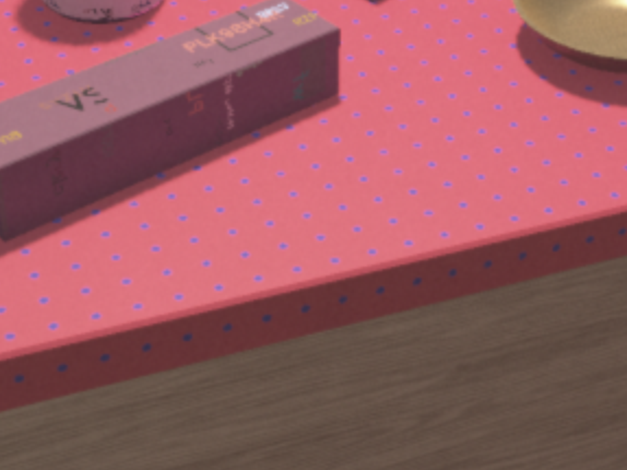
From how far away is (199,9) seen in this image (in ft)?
2.665

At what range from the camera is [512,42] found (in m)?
0.788

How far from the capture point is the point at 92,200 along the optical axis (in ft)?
2.202

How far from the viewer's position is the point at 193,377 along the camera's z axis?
153.9 centimetres

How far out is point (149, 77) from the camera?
68.5cm
